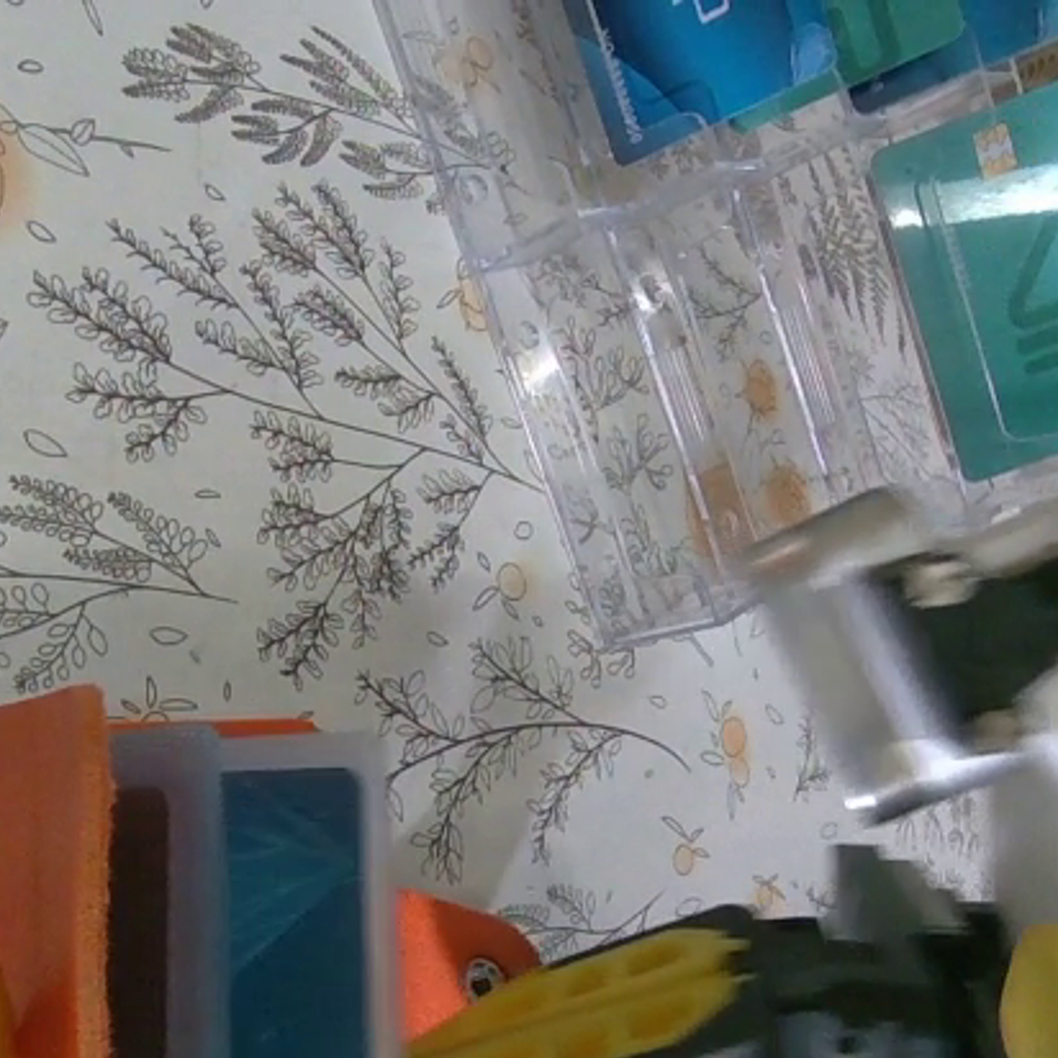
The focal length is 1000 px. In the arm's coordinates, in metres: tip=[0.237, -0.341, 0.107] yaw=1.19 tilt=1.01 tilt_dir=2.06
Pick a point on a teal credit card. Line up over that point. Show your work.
Teal credit card: pixel (1005, 204)
Spot straight below the gripper: (91, 944)
Error right in the image: about 0.165 m
Error up in the image: about 0.165 m
Image right, in the arm's axes = (cos(yaw), sin(yaw)) = (cos(1.19), sin(1.19)) = (0.372, 0.928)
Image up, in the arm's axes = (-sin(yaw), cos(yaw)) = (-0.928, 0.372)
Move = error right * image right + error up * image up = 0.165 * (0.372, 0.928) + 0.165 * (-0.928, 0.372) = (-0.092, 0.215) m
New position = tip + move = (0.237, -0.341) + (-0.092, 0.215) = (0.145, -0.126) m
Length of the move = sqrt((-0.092)^2 + 0.215^2) = 0.234 m
Lined up before moving (within 0.02 m)? 0.234 >= 0.02, so no
